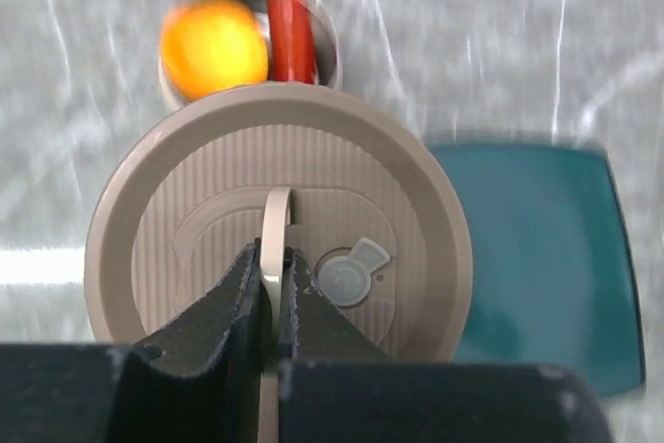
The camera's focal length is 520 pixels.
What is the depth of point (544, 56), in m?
0.408
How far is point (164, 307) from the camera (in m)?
0.159
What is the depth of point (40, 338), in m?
0.319
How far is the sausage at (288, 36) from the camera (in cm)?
33.0
